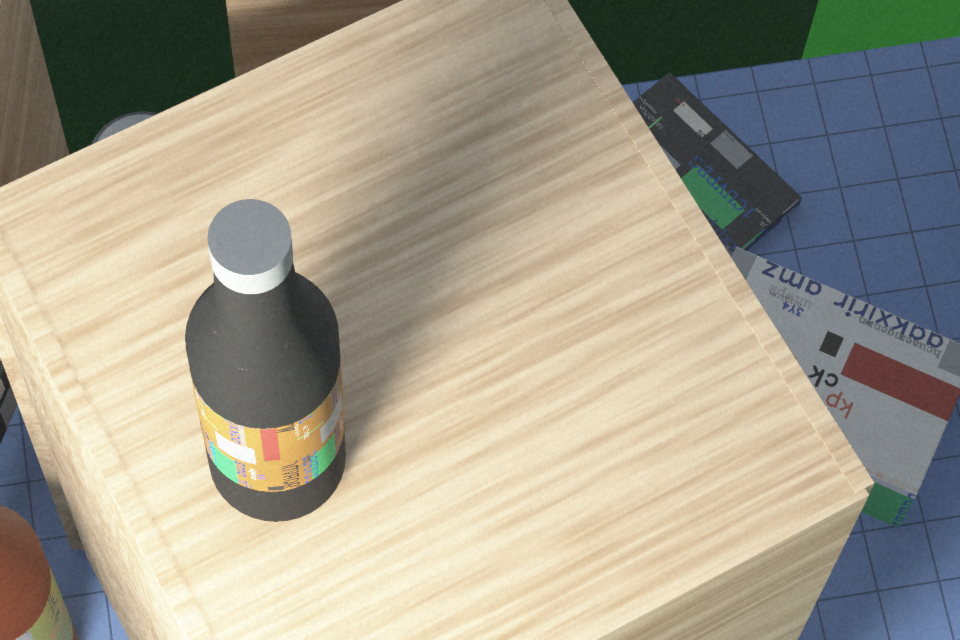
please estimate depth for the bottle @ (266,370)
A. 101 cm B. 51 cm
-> A
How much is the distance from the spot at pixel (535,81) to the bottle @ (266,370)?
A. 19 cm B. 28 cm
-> B
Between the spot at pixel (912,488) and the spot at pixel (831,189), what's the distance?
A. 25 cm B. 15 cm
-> A
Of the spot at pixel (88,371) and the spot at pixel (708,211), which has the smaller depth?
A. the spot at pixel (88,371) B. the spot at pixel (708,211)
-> A
